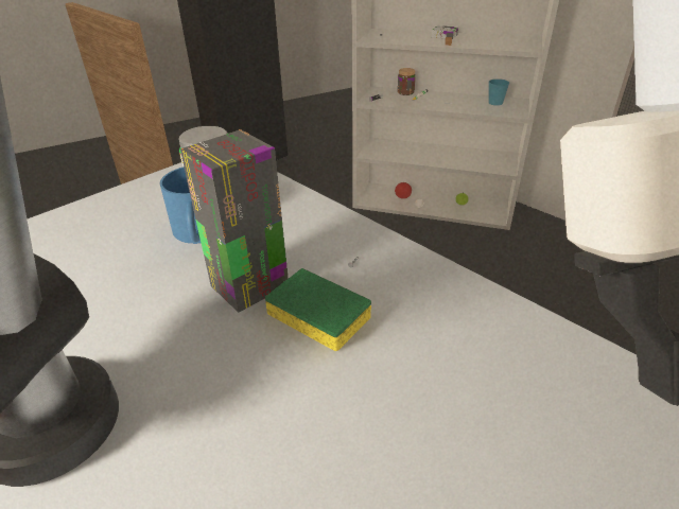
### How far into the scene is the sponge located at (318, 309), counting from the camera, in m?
0.549

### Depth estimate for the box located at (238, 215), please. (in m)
0.522

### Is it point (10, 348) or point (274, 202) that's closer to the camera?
point (10, 348)

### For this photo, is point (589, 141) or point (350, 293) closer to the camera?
point (589, 141)

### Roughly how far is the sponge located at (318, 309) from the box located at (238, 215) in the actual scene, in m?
0.132

